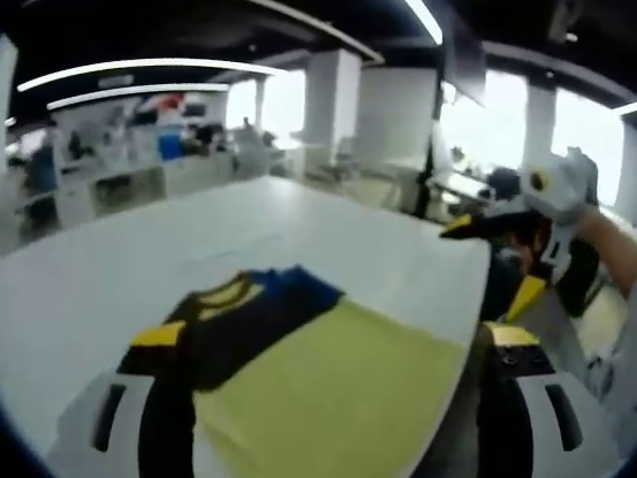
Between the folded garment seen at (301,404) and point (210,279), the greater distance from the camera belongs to point (210,279).
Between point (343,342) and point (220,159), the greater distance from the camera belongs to point (220,159).
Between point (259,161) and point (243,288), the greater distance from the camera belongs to point (259,161).
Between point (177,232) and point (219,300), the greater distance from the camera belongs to point (177,232).
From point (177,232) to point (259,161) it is one hundred ninety-three centimetres.
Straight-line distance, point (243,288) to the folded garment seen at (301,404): twenty-seven centimetres.
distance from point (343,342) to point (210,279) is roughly thirty-one centimetres
